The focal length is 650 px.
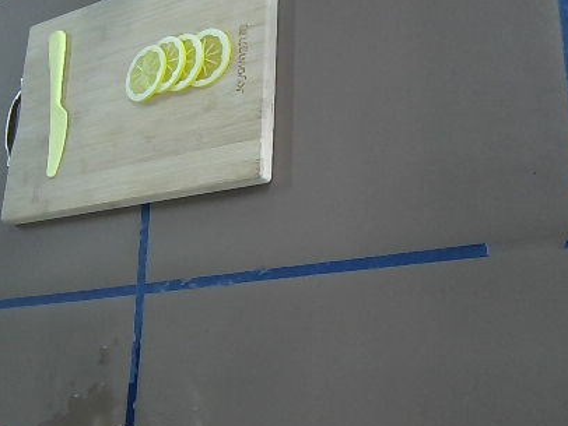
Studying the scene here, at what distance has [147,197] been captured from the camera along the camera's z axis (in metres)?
0.620

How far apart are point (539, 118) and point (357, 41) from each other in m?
0.178

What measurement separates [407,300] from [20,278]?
43.1 centimetres

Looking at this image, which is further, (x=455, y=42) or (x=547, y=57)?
(x=455, y=42)

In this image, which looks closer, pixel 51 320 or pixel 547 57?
pixel 547 57

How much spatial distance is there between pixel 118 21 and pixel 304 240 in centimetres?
34.1

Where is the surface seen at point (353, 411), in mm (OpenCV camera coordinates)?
(52, 148, 477)

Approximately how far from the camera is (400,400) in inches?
18.15

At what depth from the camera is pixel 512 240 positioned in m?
0.450

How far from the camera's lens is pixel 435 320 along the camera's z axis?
18.23 inches

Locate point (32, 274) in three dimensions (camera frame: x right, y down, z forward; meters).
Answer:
(-0.260, 0.064, 0.694)

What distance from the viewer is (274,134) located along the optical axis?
58.2 centimetres

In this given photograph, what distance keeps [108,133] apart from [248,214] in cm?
19.1

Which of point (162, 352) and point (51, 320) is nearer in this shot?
point (162, 352)

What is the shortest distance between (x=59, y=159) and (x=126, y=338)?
8.30 inches

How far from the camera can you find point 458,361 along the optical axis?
1.470 feet

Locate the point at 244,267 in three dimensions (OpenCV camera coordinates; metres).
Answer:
(-0.034, 0.047, 0.561)

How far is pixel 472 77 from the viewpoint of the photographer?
0.498 meters

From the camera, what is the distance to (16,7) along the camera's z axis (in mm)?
842

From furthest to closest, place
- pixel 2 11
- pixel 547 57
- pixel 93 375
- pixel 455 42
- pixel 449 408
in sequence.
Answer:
pixel 2 11, pixel 93 375, pixel 455 42, pixel 547 57, pixel 449 408

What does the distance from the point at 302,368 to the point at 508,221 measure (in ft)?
0.637

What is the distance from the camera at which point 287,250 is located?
544 millimetres

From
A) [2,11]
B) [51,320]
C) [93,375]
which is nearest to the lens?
[93,375]
